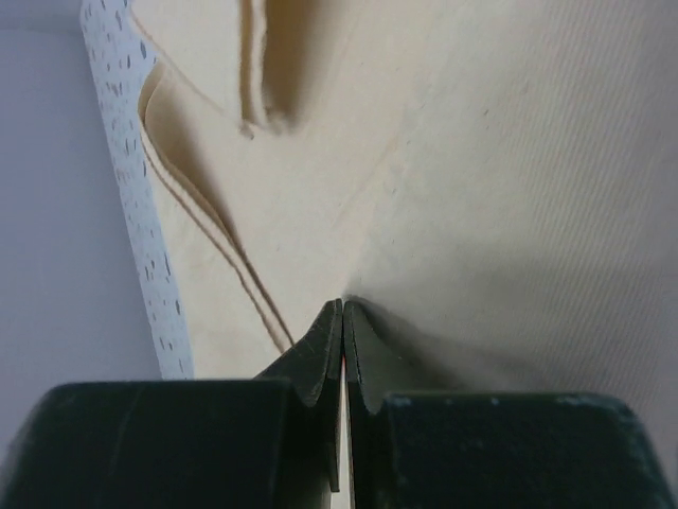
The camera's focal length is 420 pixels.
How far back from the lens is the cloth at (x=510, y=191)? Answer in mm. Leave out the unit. 98
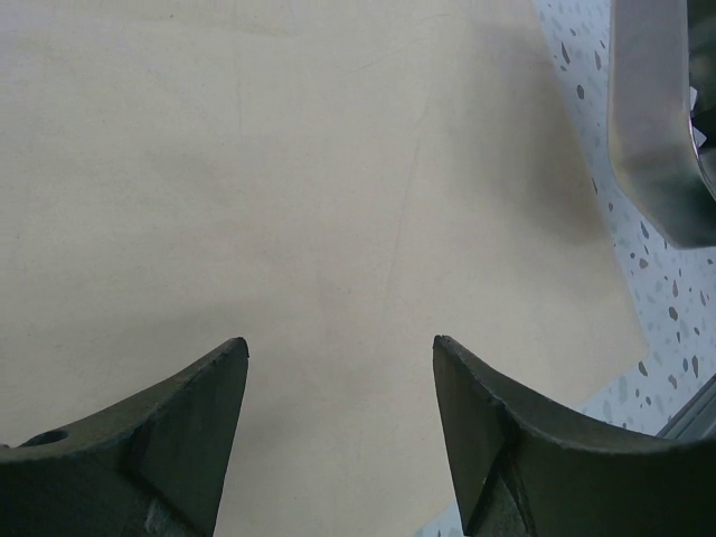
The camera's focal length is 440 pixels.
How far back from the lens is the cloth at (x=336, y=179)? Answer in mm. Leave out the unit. 265
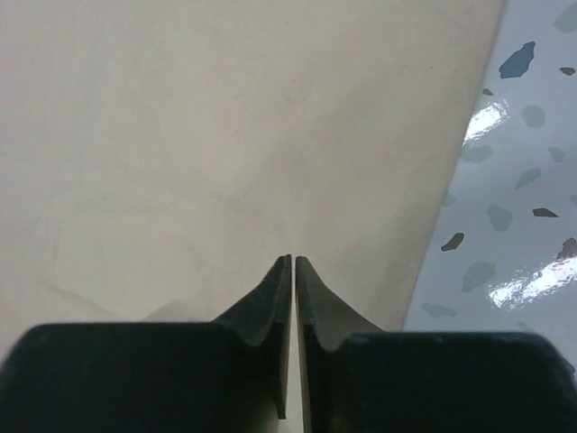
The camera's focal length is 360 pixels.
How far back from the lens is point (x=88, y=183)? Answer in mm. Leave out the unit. 301
